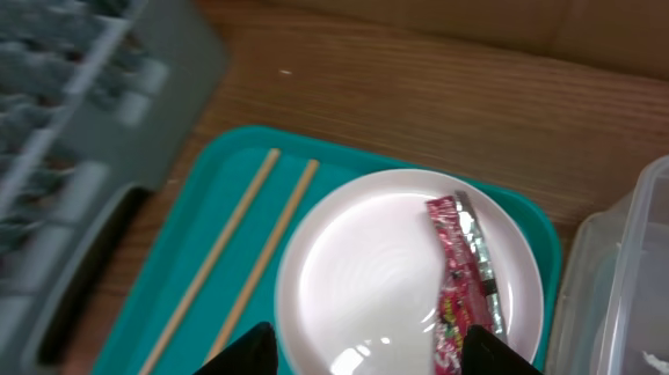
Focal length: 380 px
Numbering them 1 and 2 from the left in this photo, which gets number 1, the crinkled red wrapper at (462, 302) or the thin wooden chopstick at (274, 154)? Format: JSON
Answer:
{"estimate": "the thin wooden chopstick"}
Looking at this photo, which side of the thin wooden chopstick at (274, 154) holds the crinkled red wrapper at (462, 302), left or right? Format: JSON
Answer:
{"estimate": "right"}
